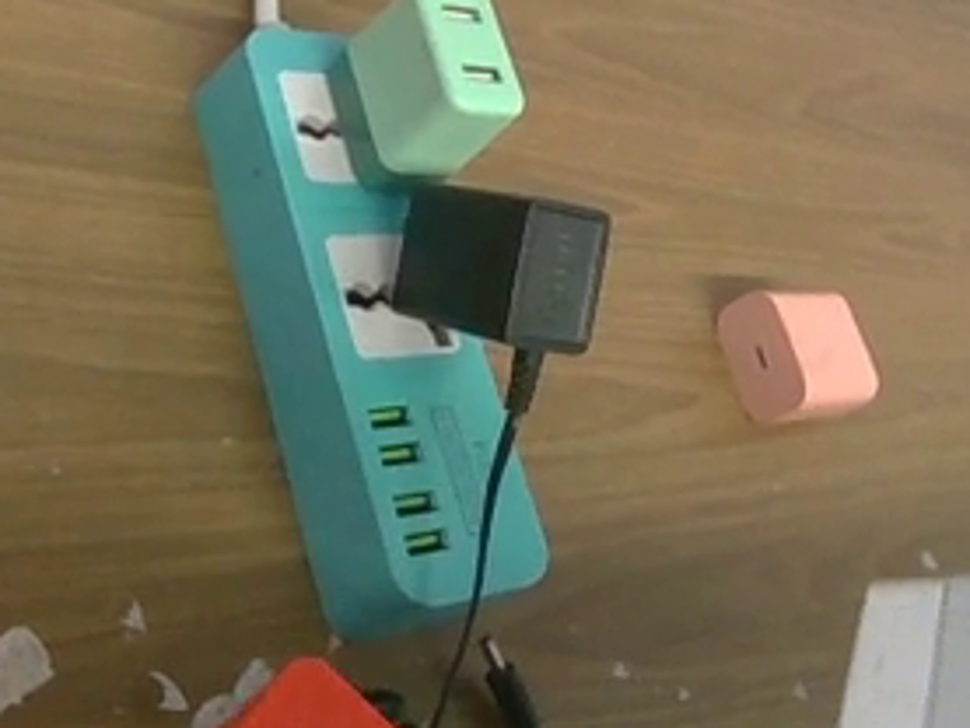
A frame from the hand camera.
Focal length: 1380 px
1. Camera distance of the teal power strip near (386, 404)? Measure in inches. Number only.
13.2
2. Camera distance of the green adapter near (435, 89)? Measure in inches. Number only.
13.3
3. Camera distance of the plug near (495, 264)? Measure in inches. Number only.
12.5
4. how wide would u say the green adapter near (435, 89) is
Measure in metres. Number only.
0.044
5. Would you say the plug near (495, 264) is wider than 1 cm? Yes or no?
yes
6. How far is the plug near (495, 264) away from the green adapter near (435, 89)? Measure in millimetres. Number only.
49
